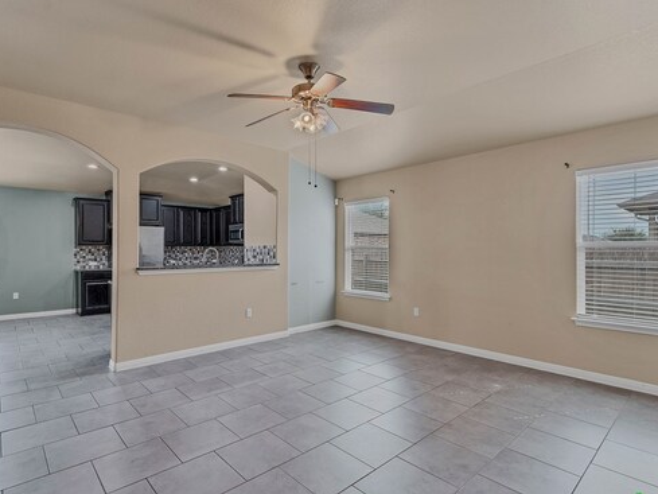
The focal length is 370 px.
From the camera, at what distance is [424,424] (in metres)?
2.82

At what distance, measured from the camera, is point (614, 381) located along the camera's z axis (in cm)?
364

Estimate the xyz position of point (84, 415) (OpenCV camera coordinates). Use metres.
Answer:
(-1.92, 1.31, 2.81)

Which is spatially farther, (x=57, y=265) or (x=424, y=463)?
(x=57, y=265)

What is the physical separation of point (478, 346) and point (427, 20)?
3.74 m

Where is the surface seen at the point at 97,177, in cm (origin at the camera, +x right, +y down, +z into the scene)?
(-380, -115, 588)

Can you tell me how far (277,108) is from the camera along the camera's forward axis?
12.2 ft

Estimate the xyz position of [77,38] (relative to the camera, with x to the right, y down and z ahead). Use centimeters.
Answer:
(-168, -139, 238)

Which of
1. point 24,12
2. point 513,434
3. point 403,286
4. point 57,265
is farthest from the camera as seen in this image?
point 57,265

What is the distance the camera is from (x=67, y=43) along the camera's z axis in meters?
2.44

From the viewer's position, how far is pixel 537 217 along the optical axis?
4.13 m

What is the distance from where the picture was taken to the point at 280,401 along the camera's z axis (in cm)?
316

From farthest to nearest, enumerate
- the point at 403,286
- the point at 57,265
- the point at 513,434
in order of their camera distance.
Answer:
1. the point at 57,265
2. the point at 403,286
3. the point at 513,434

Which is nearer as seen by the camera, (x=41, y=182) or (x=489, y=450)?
(x=489, y=450)

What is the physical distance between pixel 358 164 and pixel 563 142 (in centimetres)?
254

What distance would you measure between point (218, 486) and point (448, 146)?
4.08 meters

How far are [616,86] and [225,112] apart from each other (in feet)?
11.3

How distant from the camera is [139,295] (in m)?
3.96

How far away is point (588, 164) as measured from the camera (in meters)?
3.78

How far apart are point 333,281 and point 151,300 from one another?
10.0 ft

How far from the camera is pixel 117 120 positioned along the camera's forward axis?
377 centimetres

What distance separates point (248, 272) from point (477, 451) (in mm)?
3404

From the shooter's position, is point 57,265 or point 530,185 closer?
point 530,185
